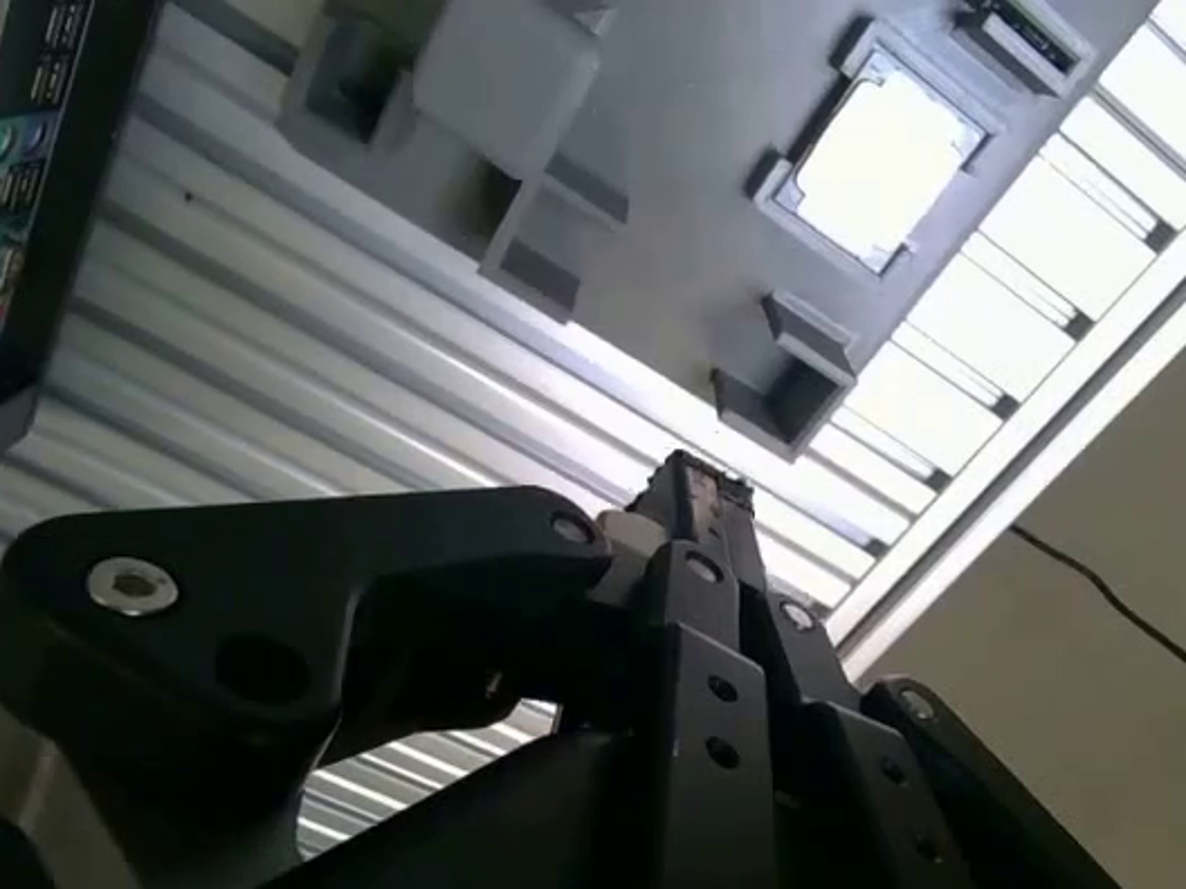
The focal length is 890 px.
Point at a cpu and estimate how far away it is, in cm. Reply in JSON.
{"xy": [879, 162], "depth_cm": 28.4}
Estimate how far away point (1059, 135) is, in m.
0.303
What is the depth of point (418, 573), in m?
0.092
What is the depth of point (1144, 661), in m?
1.470
